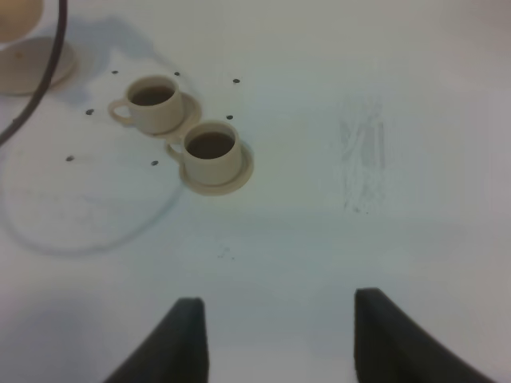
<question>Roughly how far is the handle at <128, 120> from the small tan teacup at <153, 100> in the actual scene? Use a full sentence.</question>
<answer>In the real scene, the handle at <128, 120> and the small tan teacup at <153, 100> are separated by 4.5 cm, point to point.</answer>
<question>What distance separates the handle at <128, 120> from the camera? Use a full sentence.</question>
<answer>Looking through the camera, the handle at <128, 120> is about 56.2 cm away.</answer>
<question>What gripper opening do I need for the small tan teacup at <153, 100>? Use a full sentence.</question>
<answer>The real width of the small tan teacup at <153, 100> is roughly 6.0 cm.</answer>
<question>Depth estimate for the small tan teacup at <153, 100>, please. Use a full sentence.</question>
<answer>Seen from the camera, the small tan teacup at <153, 100> lies at a depth of 53.9 cm.</answer>
